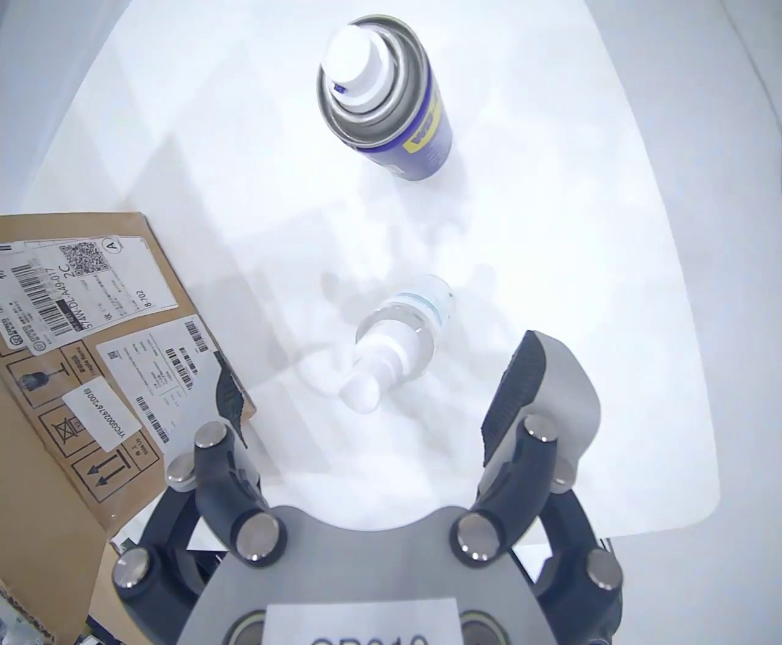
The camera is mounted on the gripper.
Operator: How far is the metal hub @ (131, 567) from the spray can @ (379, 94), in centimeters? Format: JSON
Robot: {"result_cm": 14.8}
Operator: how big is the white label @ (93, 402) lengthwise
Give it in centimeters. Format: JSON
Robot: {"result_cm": 4.5}
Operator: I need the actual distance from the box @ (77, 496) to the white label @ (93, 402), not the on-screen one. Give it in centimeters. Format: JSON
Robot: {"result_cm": 5.7}
